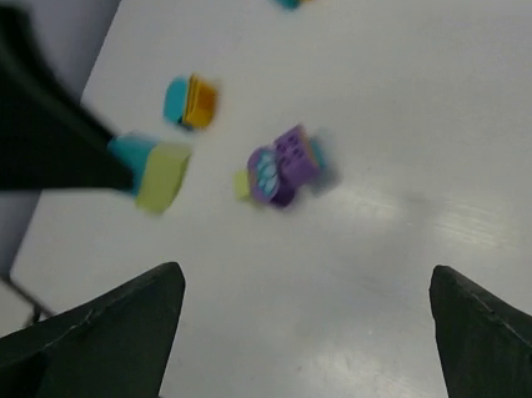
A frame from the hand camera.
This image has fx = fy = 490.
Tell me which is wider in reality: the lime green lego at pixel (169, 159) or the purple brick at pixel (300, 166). the purple brick
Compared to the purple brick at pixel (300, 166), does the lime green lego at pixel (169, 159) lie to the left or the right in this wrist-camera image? left
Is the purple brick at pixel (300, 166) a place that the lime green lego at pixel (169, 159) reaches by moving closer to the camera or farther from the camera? farther
